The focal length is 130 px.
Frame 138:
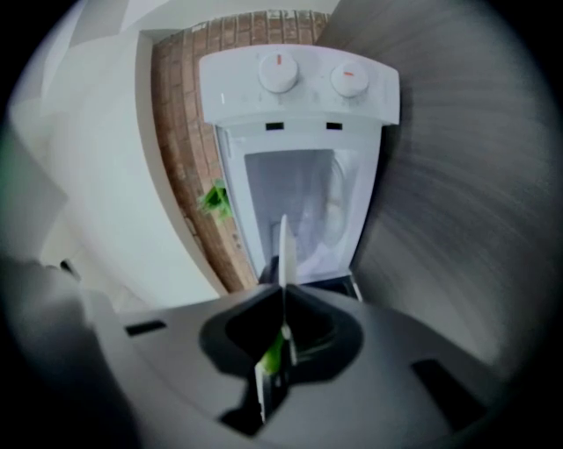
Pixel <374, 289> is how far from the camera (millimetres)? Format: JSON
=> {"result_mm": 227}
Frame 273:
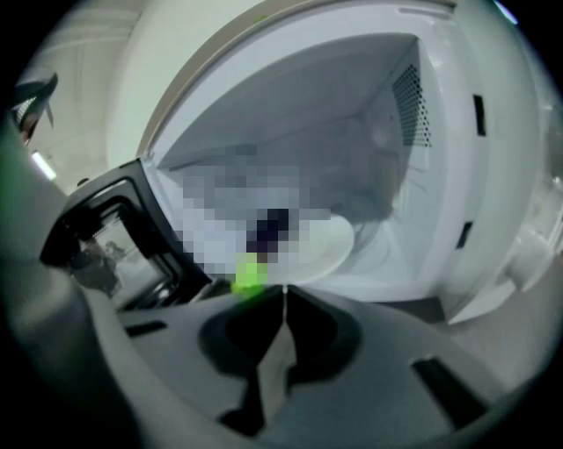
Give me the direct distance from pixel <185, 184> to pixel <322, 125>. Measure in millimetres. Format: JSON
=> {"result_mm": 293}
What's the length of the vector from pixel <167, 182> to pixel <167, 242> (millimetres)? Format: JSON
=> {"result_mm": 90}
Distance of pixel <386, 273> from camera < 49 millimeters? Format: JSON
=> {"result": false}
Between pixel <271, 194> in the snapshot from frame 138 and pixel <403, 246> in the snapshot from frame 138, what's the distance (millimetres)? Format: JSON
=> {"result_mm": 402}
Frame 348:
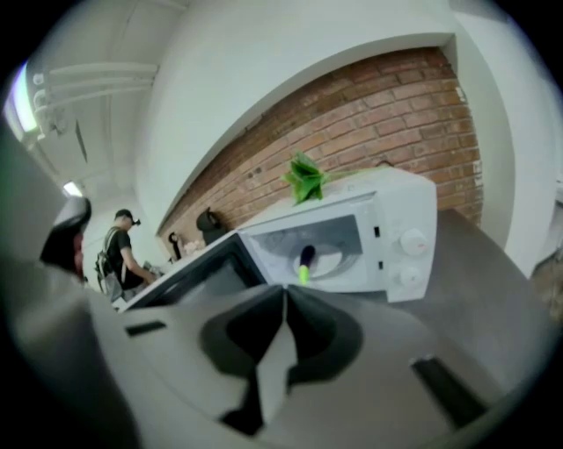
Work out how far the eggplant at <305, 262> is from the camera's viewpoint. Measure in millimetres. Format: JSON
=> {"result_mm": 372}
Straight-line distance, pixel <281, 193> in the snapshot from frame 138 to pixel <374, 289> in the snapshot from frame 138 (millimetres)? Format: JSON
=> {"result_mm": 392}
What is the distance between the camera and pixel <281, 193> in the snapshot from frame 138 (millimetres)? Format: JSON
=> {"result_mm": 463}
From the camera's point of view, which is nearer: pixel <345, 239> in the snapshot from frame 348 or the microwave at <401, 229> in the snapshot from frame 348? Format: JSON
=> {"result": "microwave at <401, 229> in the snapshot from frame 348"}
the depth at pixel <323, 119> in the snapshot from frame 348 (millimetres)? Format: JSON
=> {"result_mm": 449}
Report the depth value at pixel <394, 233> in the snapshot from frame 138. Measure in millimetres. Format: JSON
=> {"result_mm": 178}
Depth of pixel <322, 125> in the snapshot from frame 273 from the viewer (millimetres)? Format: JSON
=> {"result_mm": 246}
